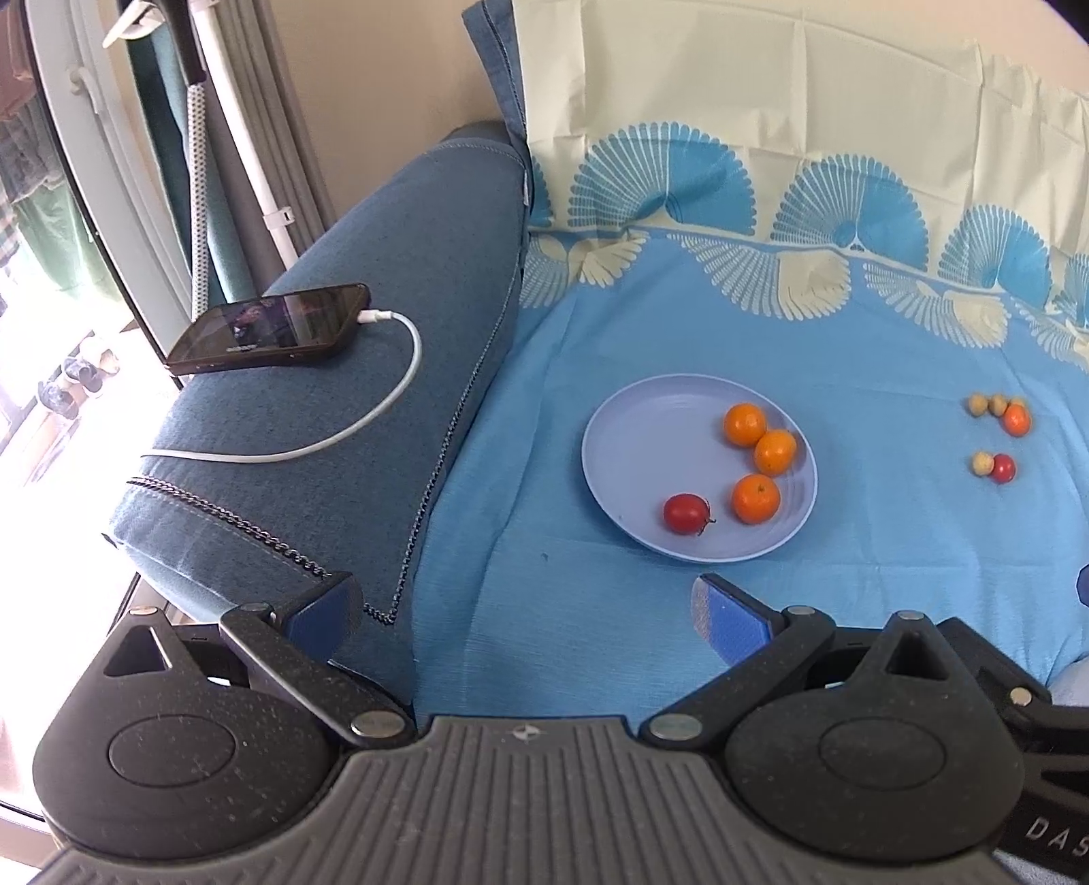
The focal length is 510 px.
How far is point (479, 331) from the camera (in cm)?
46.2
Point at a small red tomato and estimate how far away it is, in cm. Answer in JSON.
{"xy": [686, 515], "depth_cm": 35.0}
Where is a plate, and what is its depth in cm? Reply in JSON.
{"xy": [655, 444], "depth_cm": 41.5}
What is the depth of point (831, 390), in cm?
44.8
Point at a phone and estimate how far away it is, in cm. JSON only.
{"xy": [297, 327], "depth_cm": 30.2}
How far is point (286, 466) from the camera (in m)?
0.253
